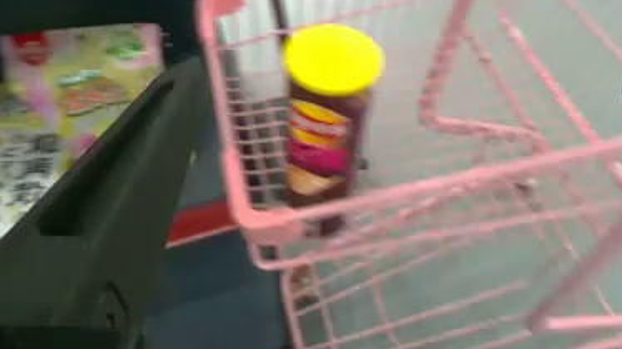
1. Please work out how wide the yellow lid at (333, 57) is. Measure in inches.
About 2.7in across.
